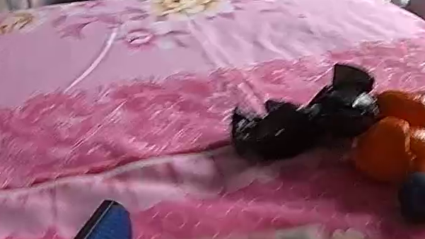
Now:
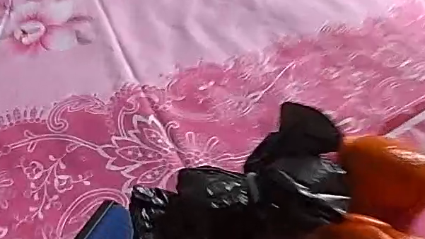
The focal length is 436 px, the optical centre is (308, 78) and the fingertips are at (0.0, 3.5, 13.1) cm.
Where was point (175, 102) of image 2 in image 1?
[257, 78]
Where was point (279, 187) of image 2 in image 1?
[334, 104]
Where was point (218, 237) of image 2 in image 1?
[292, 138]
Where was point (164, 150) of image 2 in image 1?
[251, 102]
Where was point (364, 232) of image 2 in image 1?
[389, 124]
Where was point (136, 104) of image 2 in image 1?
[230, 77]
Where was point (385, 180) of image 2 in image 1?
[407, 111]
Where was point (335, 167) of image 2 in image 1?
[371, 99]
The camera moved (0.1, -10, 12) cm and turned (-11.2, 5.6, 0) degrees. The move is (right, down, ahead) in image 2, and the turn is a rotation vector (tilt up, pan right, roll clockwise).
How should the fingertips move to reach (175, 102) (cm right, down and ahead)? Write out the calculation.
In image 1: (257, 78)
Lens distortion: small
With the camera's turn undone = (257, 78) rotated by (11.2, -5.6, 0) degrees = (212, -9)
Disparity in y = -9 - 102 = -111 px
Pixels from centre = -9 - 78 = -87 px
Depth = (focal length × move down - pixels from centre × move ahead) / disparity = (436 × (-10) - (-87) × 12) / (-111) = (-4360 - (-1044)) / (-111) = -3316 / (-111) = 29.9 cm
Right of the camera ≈ -9.5 cm
Down from the camera ≈ 1.7 cm
From the fingertips = (right, down, depth) - fingertips = (-9.5, 1.7, 29.9) - (0.0, 3.5, 13.1) = (-9.5, -1.8, 16.8) cm
If I closed now, would that point be between the fingertips? no
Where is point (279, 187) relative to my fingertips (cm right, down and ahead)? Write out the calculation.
In image 1: (334, 104)
Lens distortion: small
With the camera's turn undone = (334, 104) rotated by (11.2, -5.6, 0) degrees = (291, 18)
Disparity in y = 18 - 187 = -169 px
Pixels from centre = 18 - 78 = -60 px
Depth = (focal length × move down - pixels from centre × move ahead) / disparity = (436 × (-10) - (-60) × 12) / (-169) = (-4360 - (-720)) / (-169) = -3640 / (-169) = 21.5 cm
Right of the camera = (x - centre x) × depth / focal length = (279 - 308) × 21.5 / 436 = -1.4 cm
Down from the camera = (y - centre y) × depth / focal length = (187 - 78) × 21.5 / 436 = 5.4 cm
From the fingertips = (right, down, depth) - fingertips = (-1.4, 5.4, 21.5) - (0.0, 3.5, 13.1) = (-1.4, 1.9, 8.4) cm
If I closed now, would that point be between the fingertips? no
